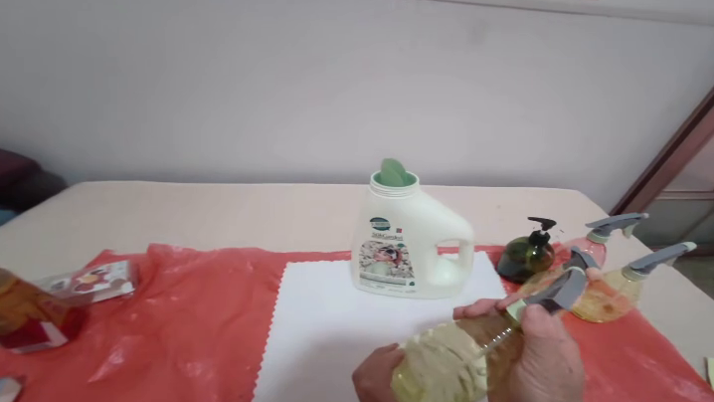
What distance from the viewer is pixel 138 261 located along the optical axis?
0.57 meters

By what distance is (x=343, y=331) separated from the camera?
43.1 centimetres

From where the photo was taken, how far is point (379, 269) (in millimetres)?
443

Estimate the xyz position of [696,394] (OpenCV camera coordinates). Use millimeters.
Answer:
(431, 328, 307)

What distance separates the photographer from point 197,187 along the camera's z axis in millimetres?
710

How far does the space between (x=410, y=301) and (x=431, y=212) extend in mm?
218

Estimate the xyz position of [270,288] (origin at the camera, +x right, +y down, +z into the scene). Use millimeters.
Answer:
(-134, 187, 511)

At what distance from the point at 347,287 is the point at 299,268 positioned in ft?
0.33

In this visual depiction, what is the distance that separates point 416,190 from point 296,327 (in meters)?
0.31

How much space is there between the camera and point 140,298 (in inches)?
19.58

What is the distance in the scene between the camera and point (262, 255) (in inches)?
22.95

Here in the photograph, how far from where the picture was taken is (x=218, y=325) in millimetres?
446

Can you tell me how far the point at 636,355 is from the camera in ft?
1.18

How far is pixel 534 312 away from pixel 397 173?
9.28 inches

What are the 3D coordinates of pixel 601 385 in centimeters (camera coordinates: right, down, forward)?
(31.3, 31.6, 33.0)

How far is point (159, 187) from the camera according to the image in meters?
0.72
